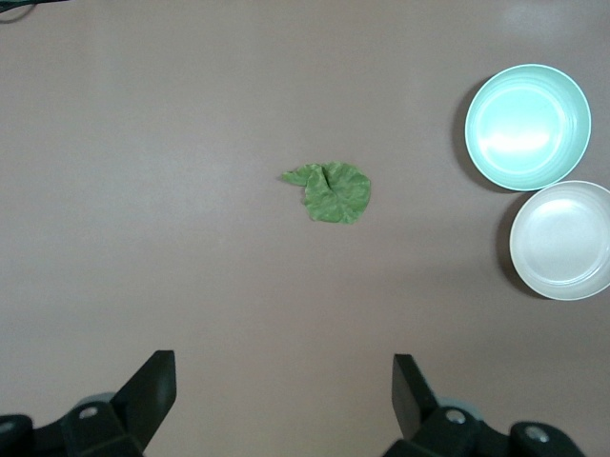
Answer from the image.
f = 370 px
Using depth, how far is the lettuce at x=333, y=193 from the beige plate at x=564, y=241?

about 15.7 inches

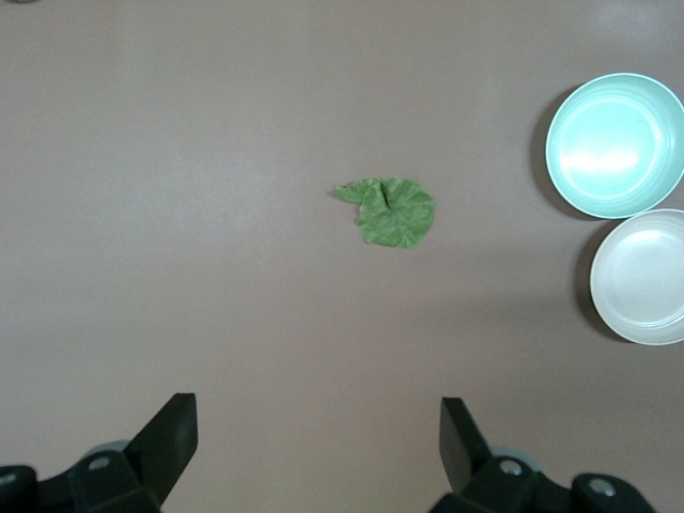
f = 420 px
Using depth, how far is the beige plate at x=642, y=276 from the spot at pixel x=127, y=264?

about 30.6 inches

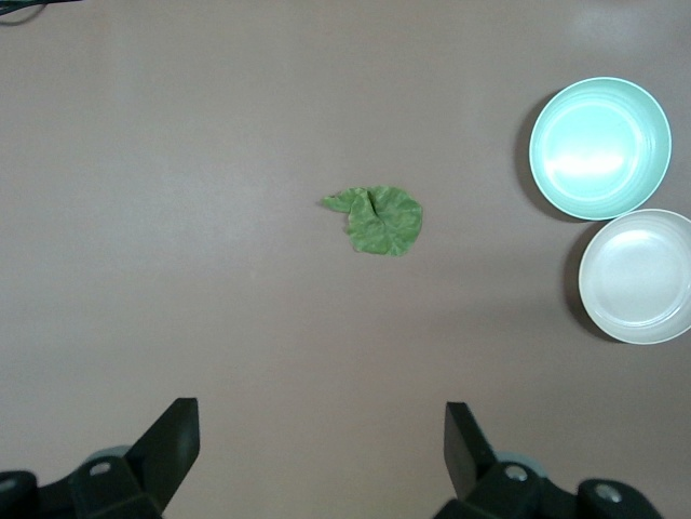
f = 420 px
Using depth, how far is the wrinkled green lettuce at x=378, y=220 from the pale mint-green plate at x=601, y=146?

about 13.5 inches

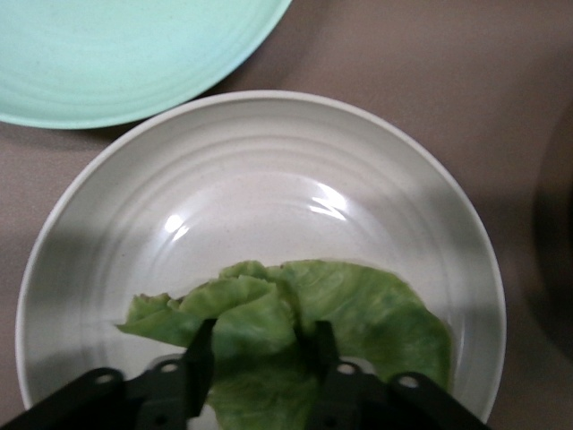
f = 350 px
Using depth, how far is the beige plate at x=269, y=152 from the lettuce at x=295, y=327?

about 3.0 inches

